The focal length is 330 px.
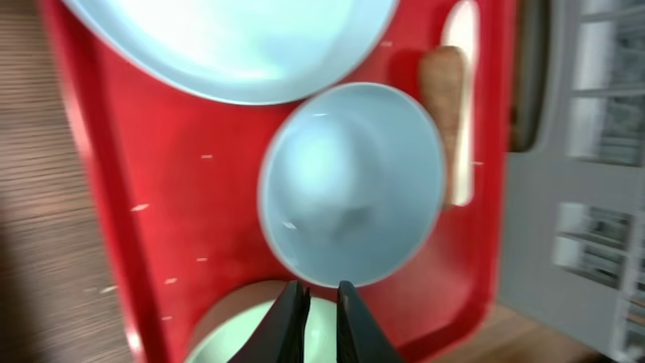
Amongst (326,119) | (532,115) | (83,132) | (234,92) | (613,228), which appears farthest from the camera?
(532,115)

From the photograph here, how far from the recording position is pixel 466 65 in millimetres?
227

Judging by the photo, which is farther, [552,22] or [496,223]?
[496,223]

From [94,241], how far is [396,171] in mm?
188

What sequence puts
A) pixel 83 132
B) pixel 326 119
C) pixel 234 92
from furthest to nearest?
1. pixel 326 119
2. pixel 234 92
3. pixel 83 132

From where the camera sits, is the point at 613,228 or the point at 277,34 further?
the point at 613,228

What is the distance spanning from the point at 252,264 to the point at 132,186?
87 millimetres

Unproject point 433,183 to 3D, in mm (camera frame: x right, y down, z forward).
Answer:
(72, 0, 211)

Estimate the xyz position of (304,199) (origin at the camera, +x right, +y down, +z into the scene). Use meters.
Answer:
(-0.012, 0.011, 0.220)

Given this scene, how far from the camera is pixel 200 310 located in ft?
0.684

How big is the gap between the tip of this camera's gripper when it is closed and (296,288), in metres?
0.013

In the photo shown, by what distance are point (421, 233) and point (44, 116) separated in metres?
0.219

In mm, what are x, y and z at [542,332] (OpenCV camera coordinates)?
(268, 183, 395)

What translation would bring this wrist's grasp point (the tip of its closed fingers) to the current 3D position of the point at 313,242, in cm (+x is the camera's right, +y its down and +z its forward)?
(-0.5, 0.6, 12.4)

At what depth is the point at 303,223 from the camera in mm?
221

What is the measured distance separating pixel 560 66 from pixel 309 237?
233mm

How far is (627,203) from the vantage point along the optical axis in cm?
23.2

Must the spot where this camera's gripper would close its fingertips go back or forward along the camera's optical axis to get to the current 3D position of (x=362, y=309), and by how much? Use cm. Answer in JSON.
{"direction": "back", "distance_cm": 2.1}

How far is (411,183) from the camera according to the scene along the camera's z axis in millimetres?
221

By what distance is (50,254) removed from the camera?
6.78 inches

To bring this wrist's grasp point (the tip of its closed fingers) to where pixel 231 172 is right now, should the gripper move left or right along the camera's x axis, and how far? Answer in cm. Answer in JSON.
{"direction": "left", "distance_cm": 5.5}

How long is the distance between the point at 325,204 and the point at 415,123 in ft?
0.263

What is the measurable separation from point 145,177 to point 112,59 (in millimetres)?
62

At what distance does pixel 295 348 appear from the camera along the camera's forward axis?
0.076 meters

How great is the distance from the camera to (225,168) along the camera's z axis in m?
0.198

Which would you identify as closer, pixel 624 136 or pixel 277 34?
pixel 277 34

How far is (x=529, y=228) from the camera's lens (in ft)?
0.974
